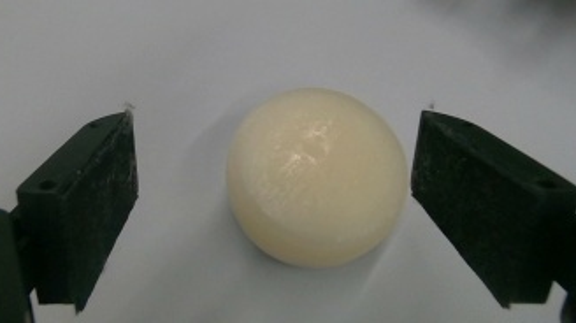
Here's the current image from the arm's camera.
Q: please estimate depth for the round cream soap near (316,160)
(A) 37.1 cm
(B) 61.1 cm
(C) 13.7 cm
(D) 22.5 cm
A: C
Q: How wide must the gripper open to fit around the round cream soap near (316,160)?
(A) 6.4 cm
(B) 12.4 cm
A: A
